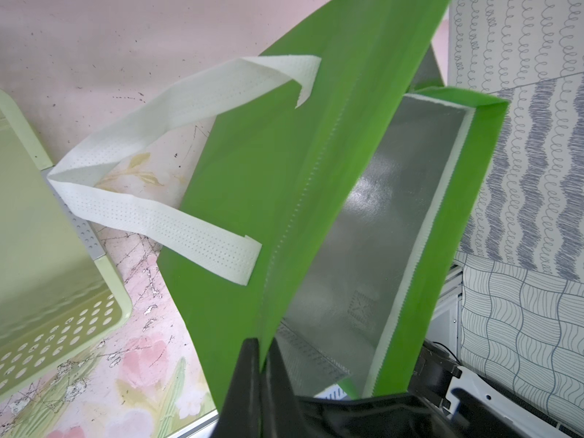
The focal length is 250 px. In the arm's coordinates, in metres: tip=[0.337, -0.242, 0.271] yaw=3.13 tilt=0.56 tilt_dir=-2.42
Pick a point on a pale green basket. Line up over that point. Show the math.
Pale green basket: pixel (20, 295)
Going straight down, the gripper lands at: (233, 317)
Offset right in the image: about -0.162 m
Offset up in the image: about -0.049 m (measured parallel to the ground, though from here the point appears above the landing spot)
Image right, in the arm's axes = (cos(yaw), sin(yaw)) = (cos(3.13), sin(3.13)) = (-1.000, 0.012)
Image up, in the arm's axes = (-sin(yaw), cos(yaw)) = (-0.012, -1.000)
Move = offset right * image right + offset up * image up = -0.162 * (-1.000, 0.012) + (-0.049) * (-0.012, -1.000) = (0.163, 0.047) m
New position = tip + move = (0.337, -0.242) + (0.163, 0.047) = (0.500, -0.195) m
Length of the move = sqrt(0.163^2 + 0.047^2) = 0.170 m
Lined up before the move (within 0.02 m)? 0.170 >= 0.02, so no
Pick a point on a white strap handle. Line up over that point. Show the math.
White strap handle: pixel (157, 222)
Going straight down, the gripper lands at: (233, 317)
Offset right in the image: about -0.030 m
Offset up in the image: about 0.041 m
Image right, in the arm's axes = (cos(yaw), sin(yaw)) = (cos(3.13), sin(3.13)) = (-1.000, 0.012)
Image up, in the arm's axes = (-sin(yaw), cos(yaw)) = (-0.012, -1.000)
Move = offset right * image right + offset up * image up = -0.030 * (-1.000, 0.012) + 0.041 * (-0.012, -1.000) = (0.030, -0.041) m
New position = tip + move = (0.337, -0.242) + (0.030, -0.041) = (0.367, -0.283) m
Length of the move = sqrt(0.030^2 + (-0.041)^2) = 0.051 m
Lined up before the move (within 0.02 m)? 0.051 >= 0.02, so no
